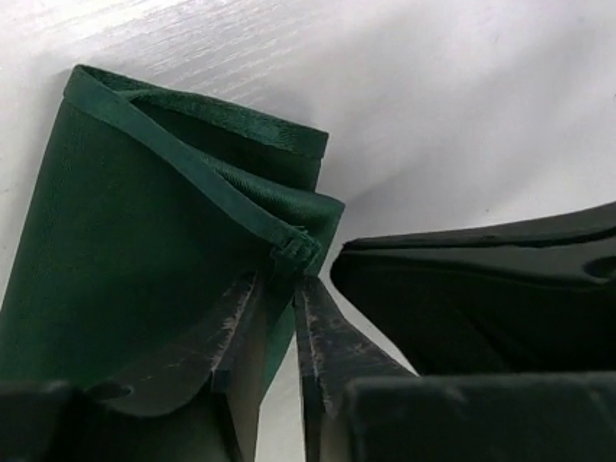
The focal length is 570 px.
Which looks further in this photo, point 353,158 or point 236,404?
point 353,158

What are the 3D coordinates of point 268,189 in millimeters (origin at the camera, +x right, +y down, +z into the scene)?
(-12, -12, 165)

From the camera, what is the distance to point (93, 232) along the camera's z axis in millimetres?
155

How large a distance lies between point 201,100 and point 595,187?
199 millimetres

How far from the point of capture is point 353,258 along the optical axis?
0.544 feet

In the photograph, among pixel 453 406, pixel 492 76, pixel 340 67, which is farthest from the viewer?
pixel 492 76

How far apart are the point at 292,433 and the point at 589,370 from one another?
12.5cm

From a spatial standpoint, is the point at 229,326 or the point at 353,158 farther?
the point at 353,158

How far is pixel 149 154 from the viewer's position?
15.4cm

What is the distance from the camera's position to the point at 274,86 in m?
0.180

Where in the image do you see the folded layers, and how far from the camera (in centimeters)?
[155,244], 16.2 centimeters

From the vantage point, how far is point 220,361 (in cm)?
8.8

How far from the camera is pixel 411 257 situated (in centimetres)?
15.3

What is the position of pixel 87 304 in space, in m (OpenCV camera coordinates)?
(-0.063, 0.021, 0.160)

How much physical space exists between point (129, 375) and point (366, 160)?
13.9cm

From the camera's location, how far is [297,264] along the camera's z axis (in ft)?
0.527

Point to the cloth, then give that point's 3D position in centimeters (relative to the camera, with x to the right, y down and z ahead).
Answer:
(295,249), at (-0.4, 0.5, 15.9)

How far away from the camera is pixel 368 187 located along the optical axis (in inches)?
8.15
